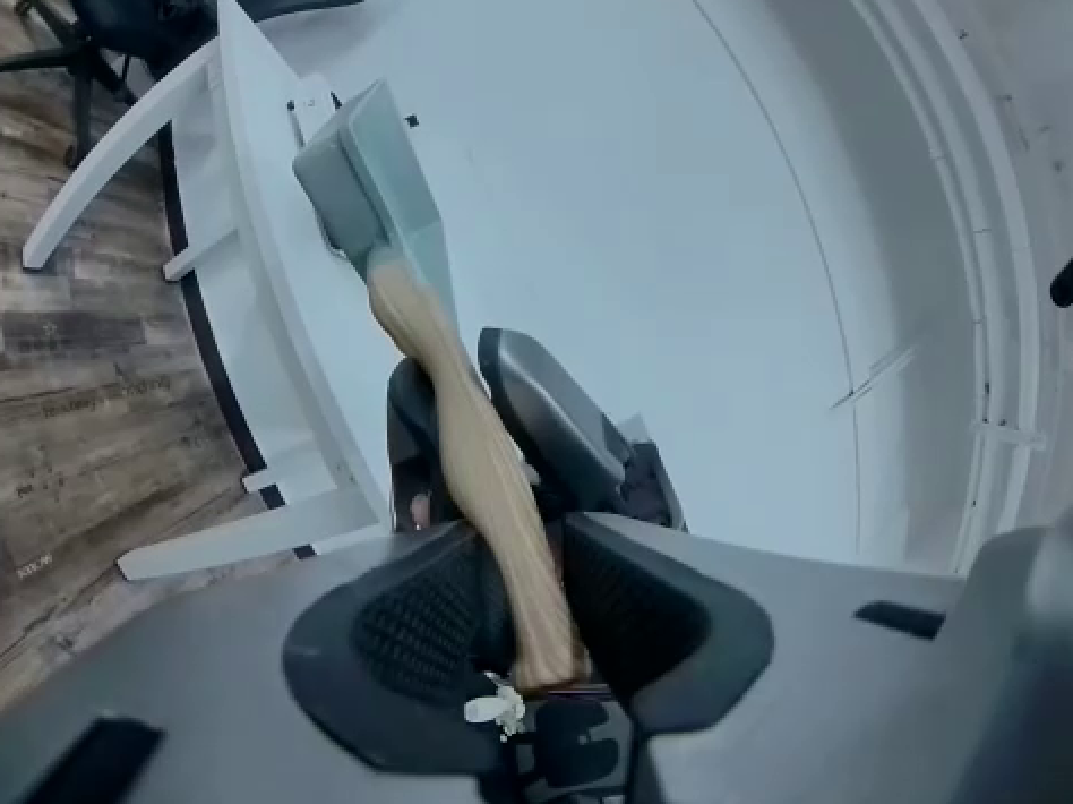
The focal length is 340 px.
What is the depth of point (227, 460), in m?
0.915
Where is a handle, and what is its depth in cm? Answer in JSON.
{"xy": [490, 485], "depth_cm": 10.0}
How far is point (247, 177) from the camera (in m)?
0.336
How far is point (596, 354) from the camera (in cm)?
101.0
